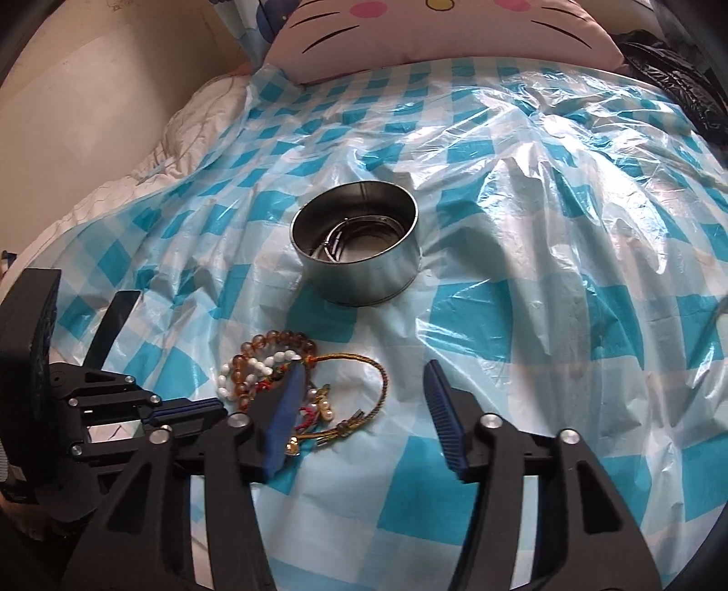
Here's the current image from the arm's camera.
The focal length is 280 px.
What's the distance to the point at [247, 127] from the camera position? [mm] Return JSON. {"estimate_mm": 571}
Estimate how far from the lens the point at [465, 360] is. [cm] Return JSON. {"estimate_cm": 15.6}
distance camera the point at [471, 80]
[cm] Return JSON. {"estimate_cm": 44.7}
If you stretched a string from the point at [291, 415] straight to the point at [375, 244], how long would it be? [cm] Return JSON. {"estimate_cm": 17.5}
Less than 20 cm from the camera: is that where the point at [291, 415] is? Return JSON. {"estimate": true}
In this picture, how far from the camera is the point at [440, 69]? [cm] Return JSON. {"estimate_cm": 50.4}
